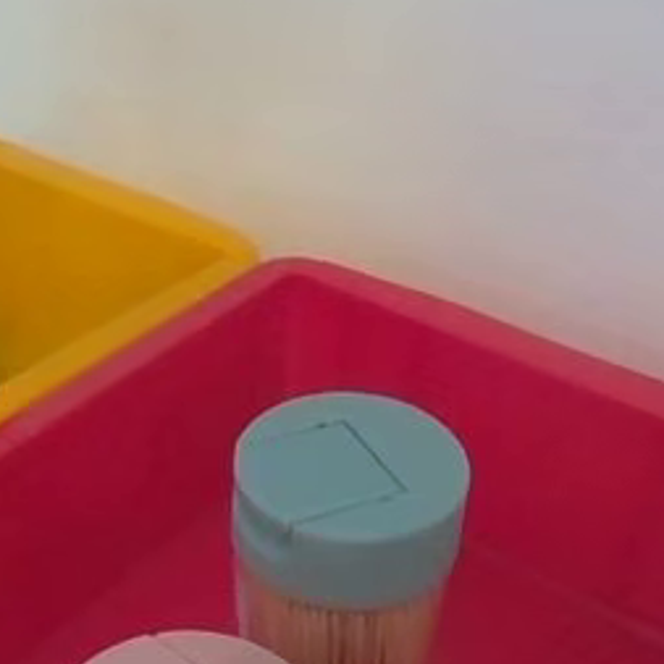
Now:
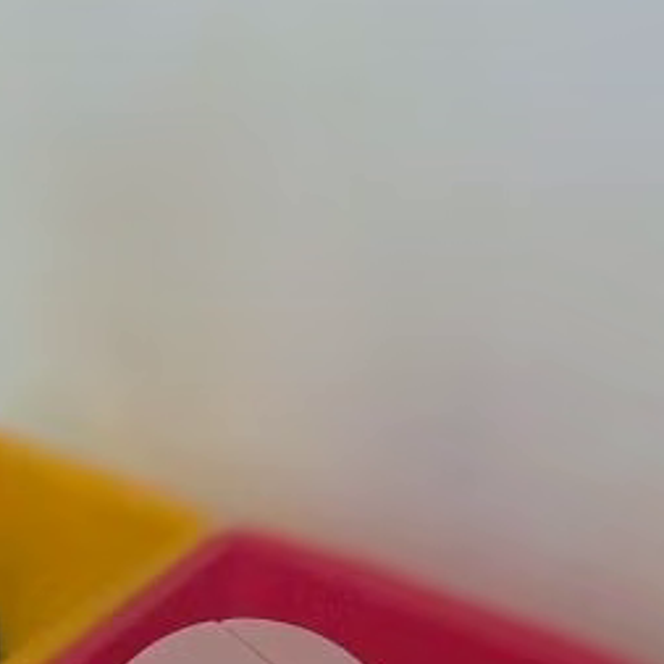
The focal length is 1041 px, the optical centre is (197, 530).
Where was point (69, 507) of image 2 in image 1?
[82, 227]
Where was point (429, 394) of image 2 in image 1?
[551, 100]
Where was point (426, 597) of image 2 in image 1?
[532, 346]
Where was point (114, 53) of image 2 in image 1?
out of view
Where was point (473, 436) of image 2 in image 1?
[601, 159]
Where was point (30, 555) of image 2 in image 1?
[30, 289]
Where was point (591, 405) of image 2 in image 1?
out of view
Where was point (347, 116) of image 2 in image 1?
out of view
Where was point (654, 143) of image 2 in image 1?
out of view
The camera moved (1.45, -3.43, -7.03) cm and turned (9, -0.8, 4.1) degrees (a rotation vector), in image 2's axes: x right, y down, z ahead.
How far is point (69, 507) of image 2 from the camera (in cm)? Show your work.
Match in image 1: (82, 227)
Lens distortion: small
Without the rotation = (82, 227) rotated by (-9, 0.8, -4.1) degrees = (85, 406)
Shift in y = 406 − 507 = -101 px
Pixels from centre = 406 − 530 = -124 px
Depth = (focal length × move down − pixels from centre × move ahead) / shift = (1041 × (-3.43) − (-124) × (-7.03)) / (-101) = (-3570.63 − 871.72) / (-101) = -4442.35 / (-101) = 44.0 cm
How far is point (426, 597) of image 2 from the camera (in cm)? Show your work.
Match in image 1: (532, 346)
Lens distortion: small
Without the rotation = (532, 346) rotated by (-9, 0.8, -4.1) degrees = (534, 487)
Shift in y = 487 − 597 = -110 px
Pixels from centre = 487 − 530 = -43 px
Depth = (focal length × move down − pixels from centre × move ahead) / shift = (1041 × (-3.43) − (-43) × (-7.03)) / (-110) = (-3570.63 − 302.29) / (-110) = -3872.92 / (-110) = 35.2 cm
